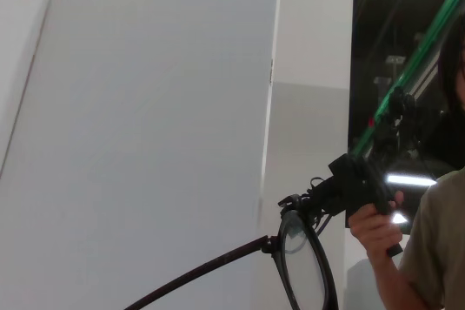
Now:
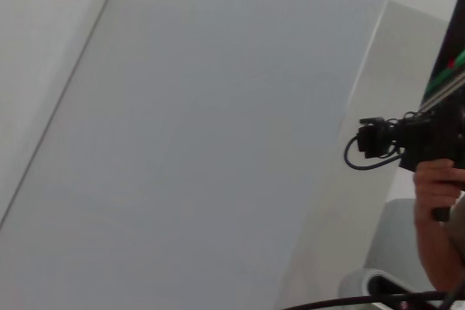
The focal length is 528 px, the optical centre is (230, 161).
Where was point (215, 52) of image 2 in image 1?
[125, 175]
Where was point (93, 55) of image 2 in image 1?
[3, 208]
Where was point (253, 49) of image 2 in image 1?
[160, 163]
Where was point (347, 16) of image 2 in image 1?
[239, 113]
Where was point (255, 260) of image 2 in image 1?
out of view
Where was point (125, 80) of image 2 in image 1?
[40, 225]
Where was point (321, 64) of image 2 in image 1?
[226, 161]
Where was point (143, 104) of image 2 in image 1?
[63, 243]
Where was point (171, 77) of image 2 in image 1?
[86, 210]
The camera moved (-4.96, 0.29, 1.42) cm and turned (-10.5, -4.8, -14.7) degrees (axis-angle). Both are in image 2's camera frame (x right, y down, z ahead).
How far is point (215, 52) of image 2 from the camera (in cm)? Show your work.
Match in image 1: (125, 175)
Lens distortion: small
Without the rotation = (125, 175) rotated by (10.5, 4.8, 14.7) degrees = (181, 57)
Parallax in x = 181 - 215 = -34 px
Pixels from centre = 181 - 230 = -49 px
Depth = (focal length · move right - pixels from centre · move ahead) / parallax = (528 · (-4.96) - (-49) · 1.42) / (-34) = (-2618.88 - (-69.58)) / (-34) = -2549.3 / (-34) = 75.0 cm
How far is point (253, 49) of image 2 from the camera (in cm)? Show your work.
Match in image 1: (160, 163)
Lens distortion: small
Without the rotation = (160, 163) rotated by (10.5, 4.8, 14.7) degrees = (218, 54)
Parallax in x = 218 - 253 = -35 px
Pixels from centre = 218 - 230 = -12 px
Depth = (focal length · move right - pixels from centre · move ahead) / parallax = (528 · (-4.96) - (-12) · 1.42) / (-35) = (-2618.88 - (-17.04)) / (-35) = -2601.84 / (-35) = 74.3 cm
